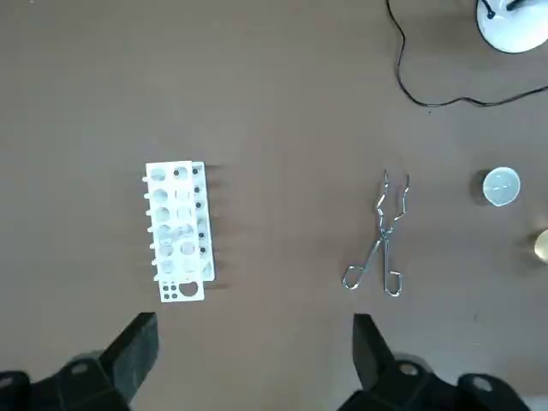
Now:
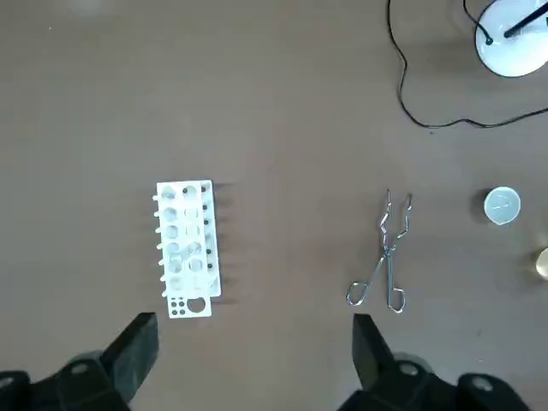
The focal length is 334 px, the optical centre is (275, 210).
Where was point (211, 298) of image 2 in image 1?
[204, 282]
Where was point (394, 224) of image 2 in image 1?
[391, 206]
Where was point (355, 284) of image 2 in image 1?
[351, 268]
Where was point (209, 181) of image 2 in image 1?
[201, 163]
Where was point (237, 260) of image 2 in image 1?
[231, 244]
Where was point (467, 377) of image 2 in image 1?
on the gripper
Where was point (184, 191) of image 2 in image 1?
[175, 173]
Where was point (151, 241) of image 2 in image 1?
[143, 226]
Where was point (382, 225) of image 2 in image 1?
[378, 207]
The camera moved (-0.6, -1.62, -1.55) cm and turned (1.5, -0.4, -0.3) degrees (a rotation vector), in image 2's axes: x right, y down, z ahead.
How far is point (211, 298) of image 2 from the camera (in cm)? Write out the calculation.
In image 1: (204, 282)
Lens distortion: small
Corrected for the turn = (204, 282) rotated by (-1.5, 0.4, 0.3) degrees = (206, 291)
Disparity in y = 291 − 298 = -7 px, too small to triangulate
Depth ≈ 63.7 cm
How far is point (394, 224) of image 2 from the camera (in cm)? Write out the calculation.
In image 1: (391, 206)
Lens distortion: small
Corrected for the turn = (391, 206) rotated by (-1.5, 0.4, 0.3) degrees = (394, 215)
Disparity in y = 215 − 224 = -9 px, too small to triangulate
Depth ≈ 61.9 cm
